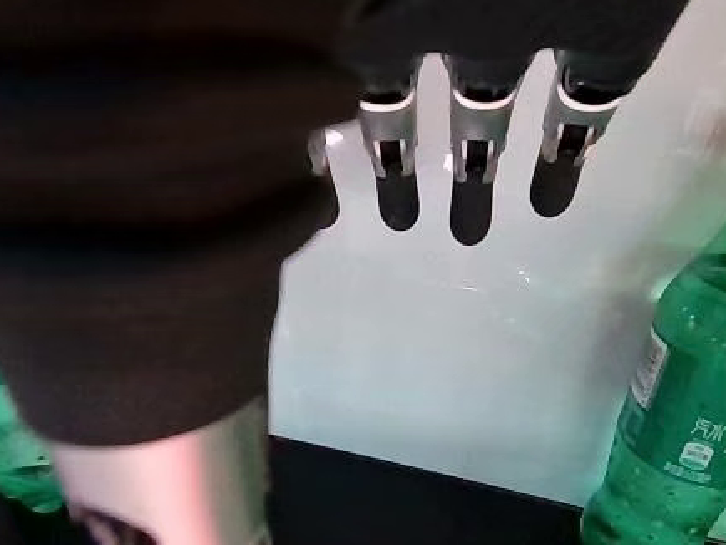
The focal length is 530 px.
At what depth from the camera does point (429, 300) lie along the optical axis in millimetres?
292

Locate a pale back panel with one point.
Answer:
(440,351)

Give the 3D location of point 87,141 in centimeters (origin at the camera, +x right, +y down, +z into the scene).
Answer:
(-2.2, -1.0, 4.5)

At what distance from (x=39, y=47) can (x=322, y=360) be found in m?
0.295

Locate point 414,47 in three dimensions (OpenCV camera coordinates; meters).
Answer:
(0.006, -0.027, 0.068)

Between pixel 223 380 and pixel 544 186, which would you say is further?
pixel 544 186

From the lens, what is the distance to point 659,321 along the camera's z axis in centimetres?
22.2

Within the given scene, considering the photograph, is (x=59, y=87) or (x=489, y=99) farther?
(x=489, y=99)

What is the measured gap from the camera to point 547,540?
28.5 cm

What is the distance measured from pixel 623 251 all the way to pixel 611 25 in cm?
20.2

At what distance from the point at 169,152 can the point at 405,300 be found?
0.254m

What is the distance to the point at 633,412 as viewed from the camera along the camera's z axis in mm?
237

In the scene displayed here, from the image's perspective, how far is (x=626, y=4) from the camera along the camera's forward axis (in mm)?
68

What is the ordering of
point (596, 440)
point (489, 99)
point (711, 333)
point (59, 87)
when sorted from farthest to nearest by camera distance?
point (596, 440), point (711, 333), point (489, 99), point (59, 87)

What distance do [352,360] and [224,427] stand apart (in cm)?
26.3

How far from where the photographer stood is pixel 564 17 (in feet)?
0.226

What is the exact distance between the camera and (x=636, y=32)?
7.4 centimetres

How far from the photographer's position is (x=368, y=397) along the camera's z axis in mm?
330
